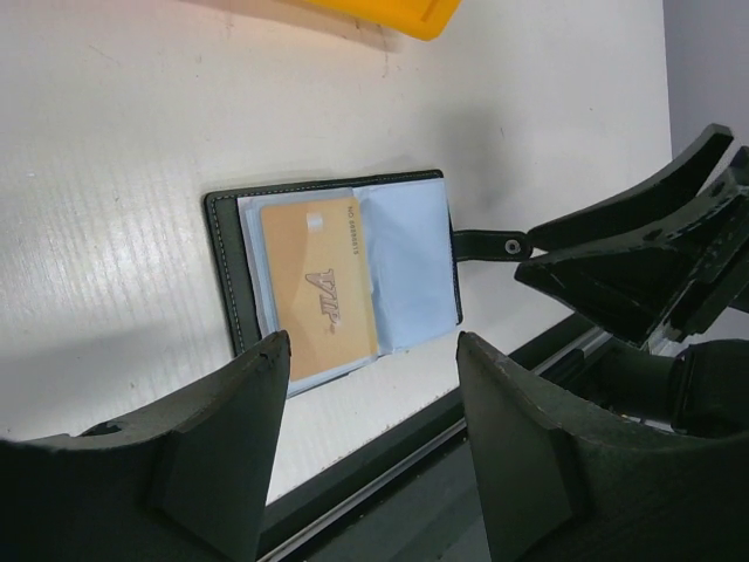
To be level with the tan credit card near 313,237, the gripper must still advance 80 mm.
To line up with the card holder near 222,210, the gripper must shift left.
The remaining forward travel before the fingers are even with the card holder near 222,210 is 71 mm.
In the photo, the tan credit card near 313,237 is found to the left of the gripper.
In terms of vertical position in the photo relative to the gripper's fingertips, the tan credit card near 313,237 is further up.
